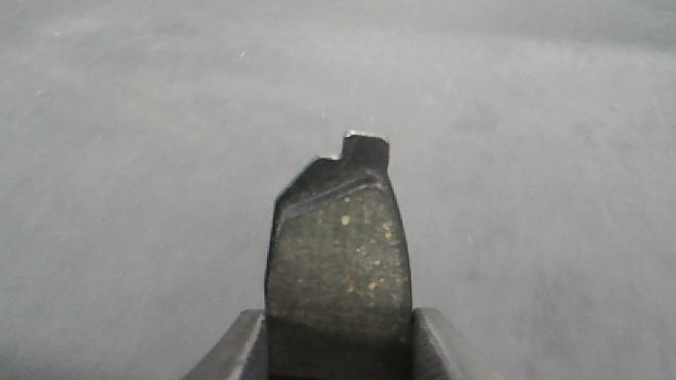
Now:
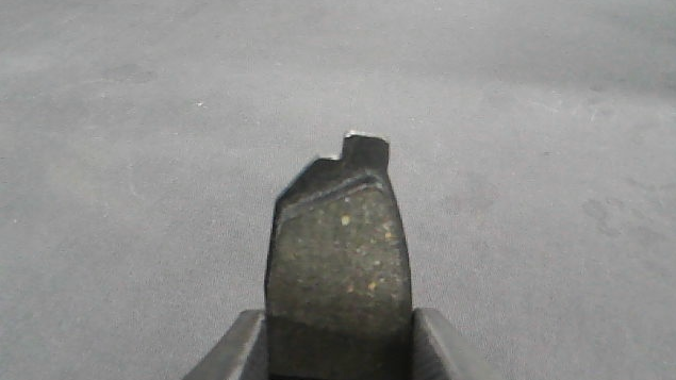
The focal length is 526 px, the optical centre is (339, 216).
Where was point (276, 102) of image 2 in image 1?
[307, 53]
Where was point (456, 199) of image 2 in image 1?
[464, 123]
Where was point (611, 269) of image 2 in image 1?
[592, 171]
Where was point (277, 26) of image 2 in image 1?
out of view
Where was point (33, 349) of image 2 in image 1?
[129, 227]
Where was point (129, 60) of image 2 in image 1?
[175, 20]
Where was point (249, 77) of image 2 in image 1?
[282, 33]
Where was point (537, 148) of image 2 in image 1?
[532, 86]
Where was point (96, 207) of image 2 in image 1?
[164, 130]
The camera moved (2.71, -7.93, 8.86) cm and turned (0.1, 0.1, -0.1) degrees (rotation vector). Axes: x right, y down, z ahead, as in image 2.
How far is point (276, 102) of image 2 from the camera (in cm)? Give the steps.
Match in image 1: (307, 53)
Lens distortion: small
Corrected for the turn = (307, 53) rotated by (-0.1, -0.1, 0.1) degrees = (306, 54)
Shift in y = 54 - 102 = -48 px
Pixels from centre = 54 - 216 = -162 px
Depth = (focal length * move down - pixels from centre * move ahead) / shift = (526 * (-7.93) - (-162) * 8.86) / (-48) = (-4171.18 - (-1435.32)) / (-48) = -2735.86 / (-48) = 57.0 cm
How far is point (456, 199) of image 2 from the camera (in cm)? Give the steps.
Match in image 1: (464, 123)
Lens distortion: small
Corrected for the turn = (464, 123) rotated by (-0.1, -0.1, 0.1) degrees = (463, 124)
Shift in y = 124 - 199 = -75 px
Pixels from centre = 124 - 216 = -92 px
Depth = (focal length * move down - pixels from centre * move ahead) / shift = (526 * (-7.93) - (-92) * 8.86) / (-75) = (-4171.18 - (-815.12)) / (-75) = -3356.06 / (-75) = 44.7 cm
